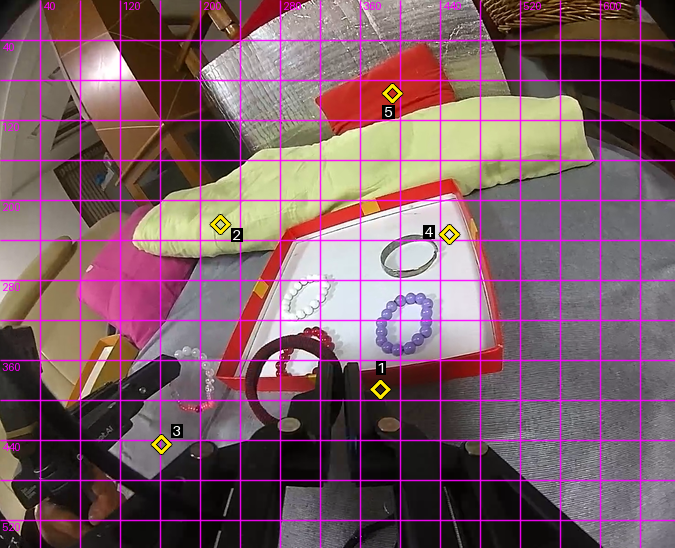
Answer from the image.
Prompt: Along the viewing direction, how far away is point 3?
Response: 24.9 centimetres

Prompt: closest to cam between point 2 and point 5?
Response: point 2

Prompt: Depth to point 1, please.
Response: 19.8 centimetres

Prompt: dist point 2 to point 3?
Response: 36.1 centimetres

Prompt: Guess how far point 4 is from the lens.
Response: 29.5 centimetres

